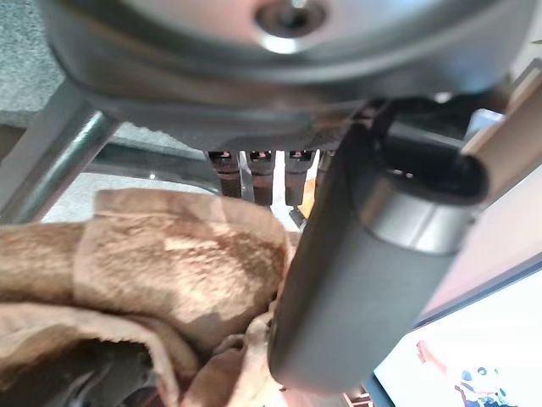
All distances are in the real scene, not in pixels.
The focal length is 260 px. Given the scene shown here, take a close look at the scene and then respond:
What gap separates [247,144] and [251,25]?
4.0 cm

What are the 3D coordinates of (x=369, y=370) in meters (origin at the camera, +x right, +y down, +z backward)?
(0.026, 0.046, -0.077)

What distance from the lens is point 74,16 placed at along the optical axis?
4.2 cm

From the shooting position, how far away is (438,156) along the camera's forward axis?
0.178ft

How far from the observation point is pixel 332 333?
7.2 cm

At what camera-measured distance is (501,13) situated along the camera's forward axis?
3.9 centimetres

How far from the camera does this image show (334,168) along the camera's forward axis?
0.06 meters

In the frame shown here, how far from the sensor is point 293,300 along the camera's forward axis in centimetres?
7.7

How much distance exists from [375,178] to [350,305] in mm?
33

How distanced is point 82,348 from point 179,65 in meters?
0.13

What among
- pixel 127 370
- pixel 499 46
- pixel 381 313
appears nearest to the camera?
pixel 499 46

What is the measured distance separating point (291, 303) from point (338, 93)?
58 millimetres

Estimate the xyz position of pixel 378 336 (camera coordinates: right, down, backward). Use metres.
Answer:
(0.025, 0.032, -0.069)

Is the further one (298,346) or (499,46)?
(298,346)

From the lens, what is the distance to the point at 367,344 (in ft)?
0.23

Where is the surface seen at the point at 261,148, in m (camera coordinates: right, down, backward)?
(-0.008, -0.022, -0.085)

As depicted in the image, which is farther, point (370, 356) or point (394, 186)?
point (370, 356)

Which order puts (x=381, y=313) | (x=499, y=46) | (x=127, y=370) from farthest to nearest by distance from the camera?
(x=127, y=370) > (x=381, y=313) > (x=499, y=46)

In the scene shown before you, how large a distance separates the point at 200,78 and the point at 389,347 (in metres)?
0.08

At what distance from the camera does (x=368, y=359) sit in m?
0.07

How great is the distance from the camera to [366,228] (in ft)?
0.18

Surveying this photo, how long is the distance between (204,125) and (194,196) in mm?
61
